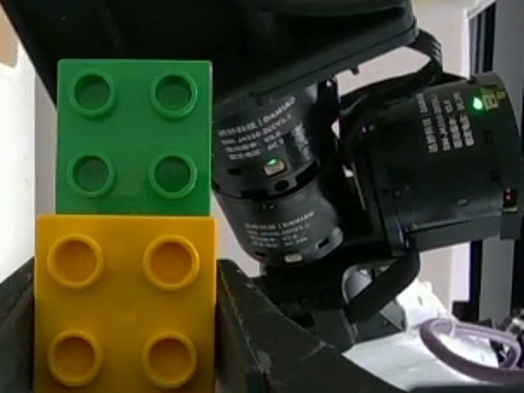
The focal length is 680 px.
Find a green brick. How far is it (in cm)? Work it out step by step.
Position in the image: (134, 116)
Endpoints: (57, 138), (210, 138)
Size in pixels = 210 - 57 = 153 px
Physical size ≈ 3.0 cm
Distance = focal length × physical size / size in pixels = 680 × 3.0 / 153 = 13.3 cm
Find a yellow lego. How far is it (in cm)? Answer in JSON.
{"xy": [125, 283], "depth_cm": 12.0}
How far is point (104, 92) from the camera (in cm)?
13.6
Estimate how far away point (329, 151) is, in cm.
27.1
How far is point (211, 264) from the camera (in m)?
0.12
